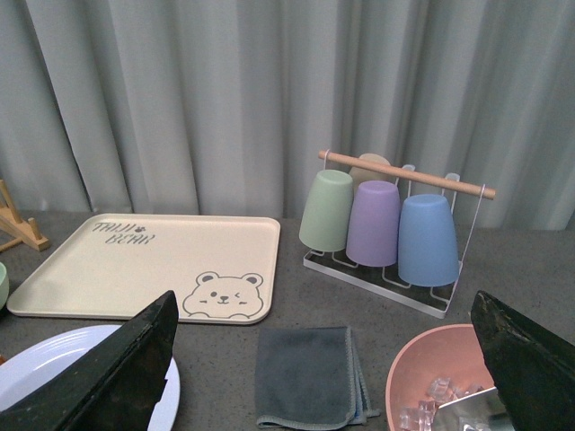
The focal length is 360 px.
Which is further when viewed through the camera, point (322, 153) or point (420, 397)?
point (322, 153)

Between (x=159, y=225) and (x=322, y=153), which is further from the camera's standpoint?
(x=159, y=225)

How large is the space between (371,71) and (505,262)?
40.7 centimetres

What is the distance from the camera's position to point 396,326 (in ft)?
1.603

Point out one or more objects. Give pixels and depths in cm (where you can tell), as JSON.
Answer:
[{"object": "cup rack", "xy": [406, 169]}, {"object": "pink bowl", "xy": [441, 382], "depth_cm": 36.9}]

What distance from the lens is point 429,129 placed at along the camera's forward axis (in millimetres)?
664

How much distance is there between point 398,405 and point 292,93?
1.702ft

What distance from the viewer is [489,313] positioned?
0.093 m

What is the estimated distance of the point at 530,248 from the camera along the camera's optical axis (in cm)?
65.3

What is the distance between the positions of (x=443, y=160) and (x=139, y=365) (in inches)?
27.16

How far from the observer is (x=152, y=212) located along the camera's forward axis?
2.470 feet

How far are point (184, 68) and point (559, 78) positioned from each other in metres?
0.638

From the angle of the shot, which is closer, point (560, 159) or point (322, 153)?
point (322, 153)

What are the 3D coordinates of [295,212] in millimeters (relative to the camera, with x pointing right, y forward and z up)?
(14, 759, 17)

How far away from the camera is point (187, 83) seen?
62.9 centimetres

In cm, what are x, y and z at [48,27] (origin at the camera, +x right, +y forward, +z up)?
(-37.7, 55.7, 30.3)

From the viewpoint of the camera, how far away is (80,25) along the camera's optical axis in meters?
0.575

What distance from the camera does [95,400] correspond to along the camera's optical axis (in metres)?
0.063
